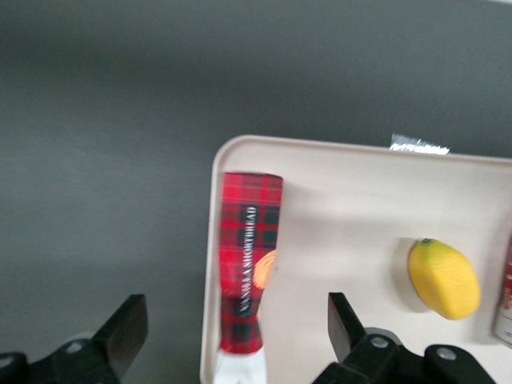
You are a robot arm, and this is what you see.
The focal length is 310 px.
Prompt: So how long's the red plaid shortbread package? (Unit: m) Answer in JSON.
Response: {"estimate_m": 0.122}

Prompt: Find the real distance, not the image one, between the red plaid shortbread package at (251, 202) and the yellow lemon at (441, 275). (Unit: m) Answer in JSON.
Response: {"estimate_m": 0.210}

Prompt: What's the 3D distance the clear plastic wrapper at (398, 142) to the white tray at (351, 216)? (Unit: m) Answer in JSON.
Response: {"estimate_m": 0.095}

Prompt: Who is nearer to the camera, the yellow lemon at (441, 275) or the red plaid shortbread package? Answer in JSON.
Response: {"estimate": "red plaid shortbread package"}

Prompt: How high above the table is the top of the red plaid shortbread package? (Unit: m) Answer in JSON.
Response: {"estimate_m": 0.108}

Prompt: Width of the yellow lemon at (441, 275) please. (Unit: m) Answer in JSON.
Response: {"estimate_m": 0.056}

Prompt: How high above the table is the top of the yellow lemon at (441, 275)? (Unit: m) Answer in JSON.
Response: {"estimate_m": 0.051}

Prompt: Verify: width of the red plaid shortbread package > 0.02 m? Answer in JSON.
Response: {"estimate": true}

